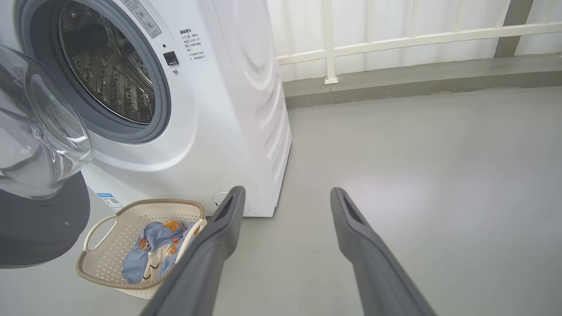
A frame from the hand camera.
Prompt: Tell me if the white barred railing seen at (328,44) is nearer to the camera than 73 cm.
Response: Nope.

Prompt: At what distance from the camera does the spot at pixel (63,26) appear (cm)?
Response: ~45.9 cm.

